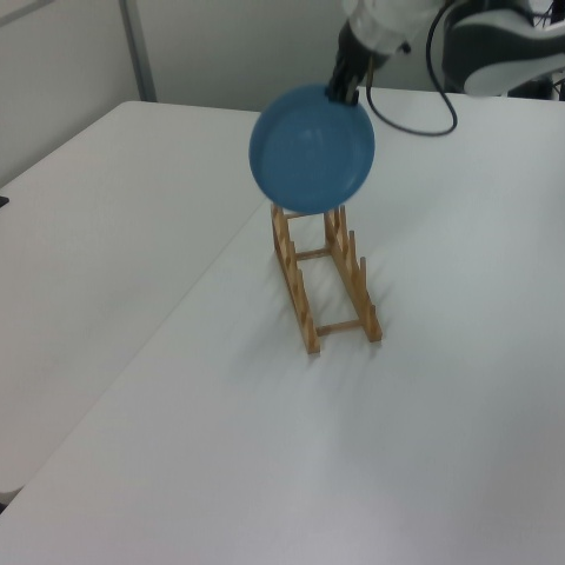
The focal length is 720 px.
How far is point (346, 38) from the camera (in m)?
0.92
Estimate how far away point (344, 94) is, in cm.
96.8
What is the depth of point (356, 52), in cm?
91.2
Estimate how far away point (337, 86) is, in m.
1.02
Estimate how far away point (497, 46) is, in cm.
76.4
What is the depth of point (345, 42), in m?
0.92
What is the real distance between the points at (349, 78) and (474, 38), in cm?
22.2
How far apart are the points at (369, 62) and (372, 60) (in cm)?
0.7
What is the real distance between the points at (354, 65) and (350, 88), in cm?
3.8
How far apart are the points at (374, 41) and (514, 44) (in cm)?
17.9
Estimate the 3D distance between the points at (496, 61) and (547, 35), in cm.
6.0
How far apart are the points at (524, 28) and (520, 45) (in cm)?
2.0
